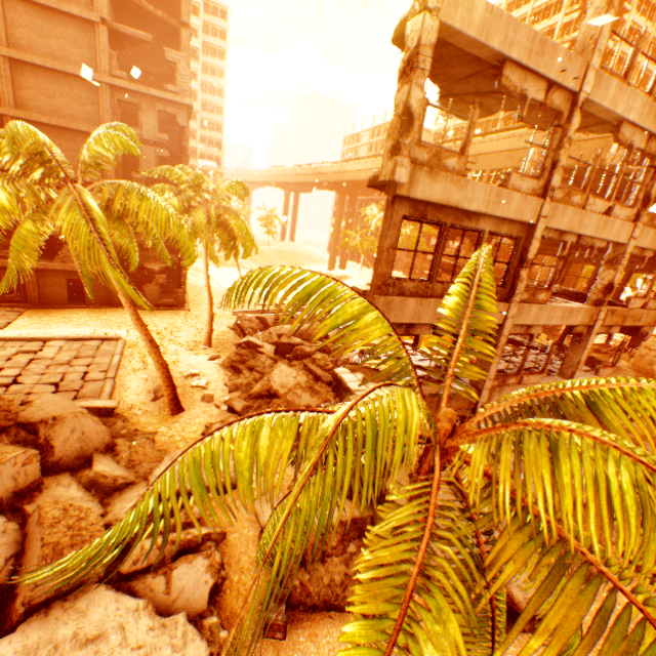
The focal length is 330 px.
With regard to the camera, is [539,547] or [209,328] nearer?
[539,547]

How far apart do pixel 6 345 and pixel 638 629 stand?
2362 centimetres

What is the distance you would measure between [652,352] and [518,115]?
4349 centimetres

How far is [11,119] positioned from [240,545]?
27.8 m

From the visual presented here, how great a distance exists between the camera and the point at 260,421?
290 centimetres

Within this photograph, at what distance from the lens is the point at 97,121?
72.1ft

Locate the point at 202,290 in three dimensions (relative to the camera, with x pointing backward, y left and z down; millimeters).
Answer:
(-35531, 13602, -4053)

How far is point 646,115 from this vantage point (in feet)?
31.6

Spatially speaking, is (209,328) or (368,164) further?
(368,164)

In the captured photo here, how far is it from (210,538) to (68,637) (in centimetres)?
318

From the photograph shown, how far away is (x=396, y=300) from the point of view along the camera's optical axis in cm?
827

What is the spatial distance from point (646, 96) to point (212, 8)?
78.3 meters

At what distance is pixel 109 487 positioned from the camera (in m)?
9.37

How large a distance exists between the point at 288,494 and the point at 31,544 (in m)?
6.48

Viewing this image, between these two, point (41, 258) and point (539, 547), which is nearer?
point (539, 547)

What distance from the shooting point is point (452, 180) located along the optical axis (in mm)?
7727

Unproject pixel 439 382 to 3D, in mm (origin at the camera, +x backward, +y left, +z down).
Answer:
(-10188, -3454, 1703)

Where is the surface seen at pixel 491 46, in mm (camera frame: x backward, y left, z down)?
(-6973, -3475, -5981)

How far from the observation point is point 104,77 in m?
21.1

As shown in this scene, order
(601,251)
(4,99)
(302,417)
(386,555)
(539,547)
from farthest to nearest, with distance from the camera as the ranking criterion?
1. (4,99)
2. (601,251)
3. (539,547)
4. (302,417)
5. (386,555)

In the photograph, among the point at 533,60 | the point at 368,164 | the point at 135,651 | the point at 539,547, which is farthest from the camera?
the point at 368,164

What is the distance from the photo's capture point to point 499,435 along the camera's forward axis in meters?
2.78

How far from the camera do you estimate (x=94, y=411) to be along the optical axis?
12328mm
